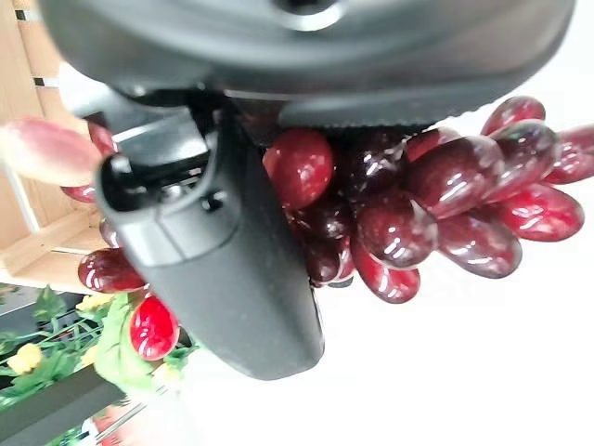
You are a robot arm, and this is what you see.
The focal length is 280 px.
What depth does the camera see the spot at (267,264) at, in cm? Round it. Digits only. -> 7
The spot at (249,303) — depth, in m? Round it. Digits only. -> 0.07
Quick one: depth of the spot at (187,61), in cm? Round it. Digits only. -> 4
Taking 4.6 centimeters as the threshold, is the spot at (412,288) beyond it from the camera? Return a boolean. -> true
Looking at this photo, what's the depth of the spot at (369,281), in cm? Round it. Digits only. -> 11
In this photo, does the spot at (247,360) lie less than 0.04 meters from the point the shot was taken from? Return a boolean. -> false
